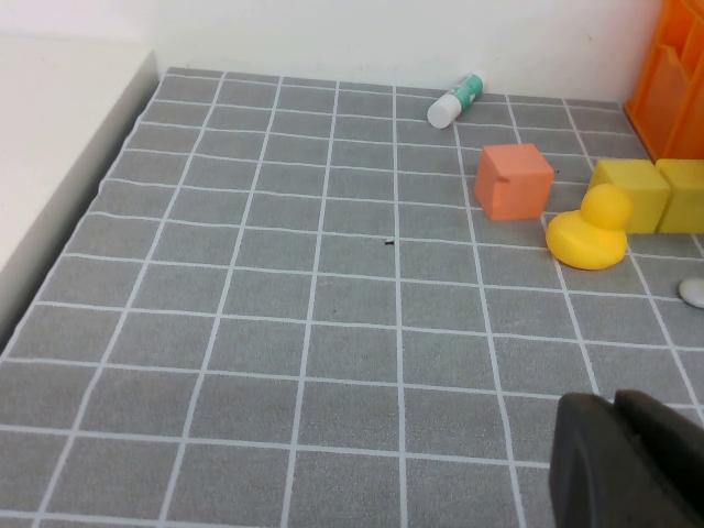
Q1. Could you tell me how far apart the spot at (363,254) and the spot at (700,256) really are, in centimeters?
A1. Roughly 23.3 centimeters

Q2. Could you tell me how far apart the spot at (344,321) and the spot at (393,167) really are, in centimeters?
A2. Roughly 18.1 centimeters

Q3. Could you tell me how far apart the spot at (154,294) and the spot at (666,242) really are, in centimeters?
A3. Roughly 35.0 centimeters

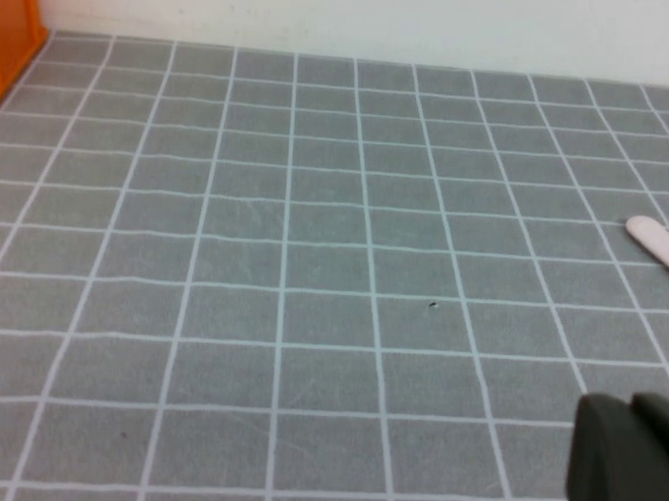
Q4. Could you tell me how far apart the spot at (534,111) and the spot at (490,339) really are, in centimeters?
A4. Roughly 24.8 centimeters

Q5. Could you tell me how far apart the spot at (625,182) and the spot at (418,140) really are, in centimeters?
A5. Roughly 14.2 centimeters

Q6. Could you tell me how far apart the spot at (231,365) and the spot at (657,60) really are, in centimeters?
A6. Roughly 45.2 centimeters

